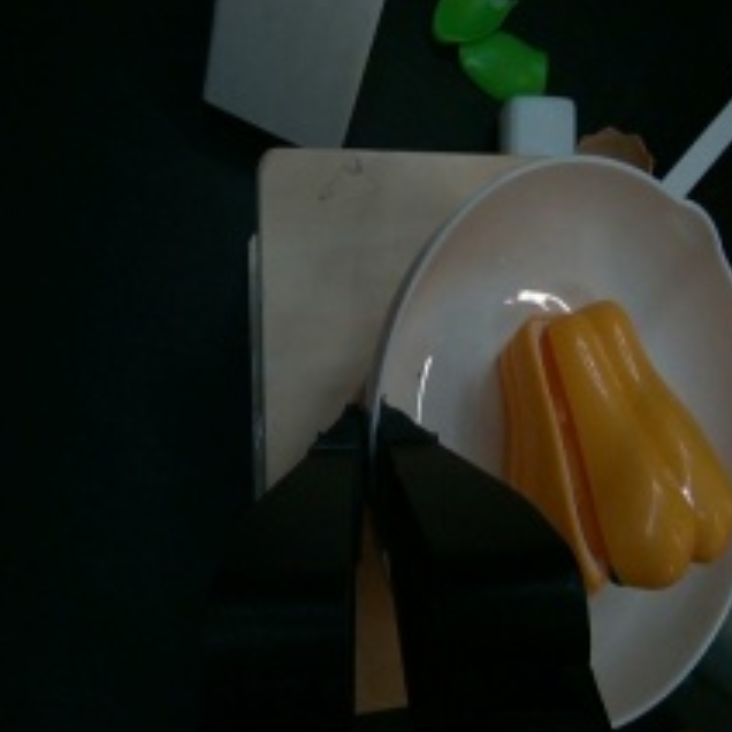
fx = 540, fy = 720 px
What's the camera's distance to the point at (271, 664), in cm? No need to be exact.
7 cm
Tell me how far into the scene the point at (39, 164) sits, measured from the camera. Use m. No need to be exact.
0.27 m
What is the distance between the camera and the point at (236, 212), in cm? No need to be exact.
29 cm
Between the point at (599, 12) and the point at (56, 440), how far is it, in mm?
364 mm
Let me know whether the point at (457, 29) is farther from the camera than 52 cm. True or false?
false
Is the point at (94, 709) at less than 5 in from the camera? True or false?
false
